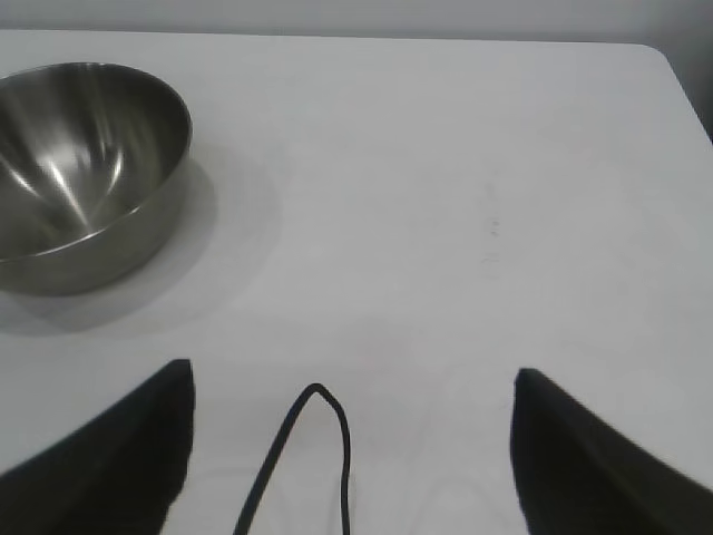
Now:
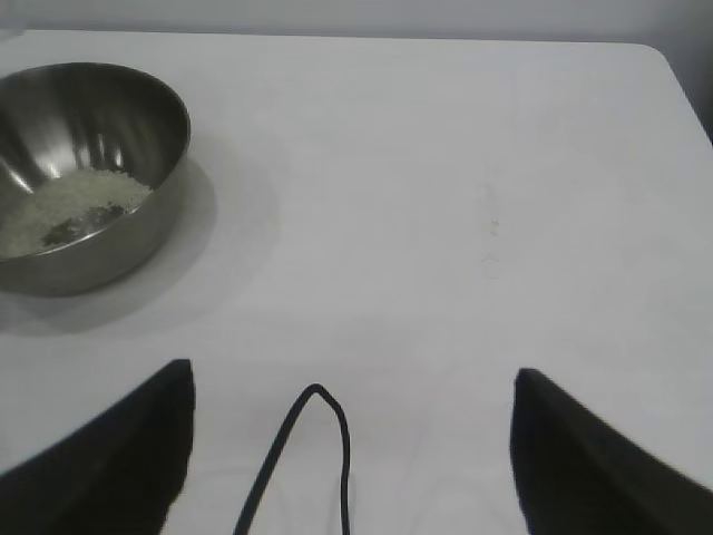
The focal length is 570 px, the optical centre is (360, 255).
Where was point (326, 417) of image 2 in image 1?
[327, 416]
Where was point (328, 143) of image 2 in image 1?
[328, 143]
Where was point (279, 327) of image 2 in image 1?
[279, 326]
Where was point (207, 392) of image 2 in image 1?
[207, 392]
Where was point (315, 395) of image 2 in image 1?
[316, 394]
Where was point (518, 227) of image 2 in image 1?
[519, 227]
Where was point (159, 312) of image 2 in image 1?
[160, 312]
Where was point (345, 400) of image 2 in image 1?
[345, 399]
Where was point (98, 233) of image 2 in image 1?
[98, 233]
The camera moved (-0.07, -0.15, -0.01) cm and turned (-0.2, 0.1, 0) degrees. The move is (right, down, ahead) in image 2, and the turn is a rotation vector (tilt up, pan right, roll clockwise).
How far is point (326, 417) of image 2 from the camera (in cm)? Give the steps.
In image 1: (327, 416)
Lens distortion: small
With the camera's turn undone = (327, 416) rotated by (0.2, -0.1, 0) degrees = (326, 414)
Disparity in y = 414 - 417 = -3 px, too small to triangulate
Depth by eye ≈ 34.7 cm
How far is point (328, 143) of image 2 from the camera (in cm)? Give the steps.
In image 1: (328, 143)
Lens distortion: small
With the camera's turn undone = (328, 143) rotated by (0.2, -0.1, 0) degrees = (327, 141)
Disparity in y = 141 - 143 = -2 px, too small to triangulate
Depth by eye ≈ 52.2 cm
